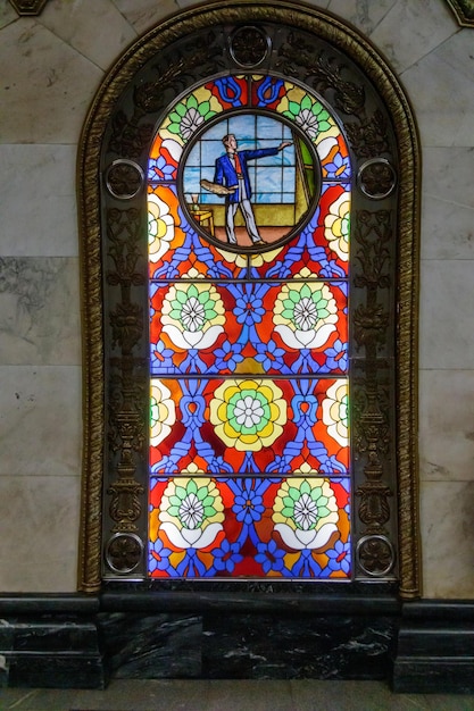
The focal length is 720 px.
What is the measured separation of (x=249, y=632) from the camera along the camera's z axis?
3.11 metres

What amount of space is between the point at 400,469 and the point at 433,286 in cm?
80

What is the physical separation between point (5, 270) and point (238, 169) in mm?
1090

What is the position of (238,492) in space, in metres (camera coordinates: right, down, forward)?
(0.01, 0.61, 3.17)

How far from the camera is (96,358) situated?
306 centimetres

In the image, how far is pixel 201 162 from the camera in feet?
10.3

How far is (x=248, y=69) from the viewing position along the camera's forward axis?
3.08 m

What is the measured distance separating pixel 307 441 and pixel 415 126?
141 centimetres

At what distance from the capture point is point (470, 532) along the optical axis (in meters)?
3.05

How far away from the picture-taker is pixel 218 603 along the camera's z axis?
3.10 meters

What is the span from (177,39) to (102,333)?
50.2 inches

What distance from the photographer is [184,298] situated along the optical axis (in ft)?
10.4

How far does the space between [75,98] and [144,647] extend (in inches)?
93.4

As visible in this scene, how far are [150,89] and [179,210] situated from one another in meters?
0.53

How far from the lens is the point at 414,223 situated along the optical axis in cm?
301

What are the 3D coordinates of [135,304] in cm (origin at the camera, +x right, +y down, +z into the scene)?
(-44, -22, 314)

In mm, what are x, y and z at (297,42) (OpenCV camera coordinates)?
(256, -1332, 3043)

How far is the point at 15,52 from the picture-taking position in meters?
2.97
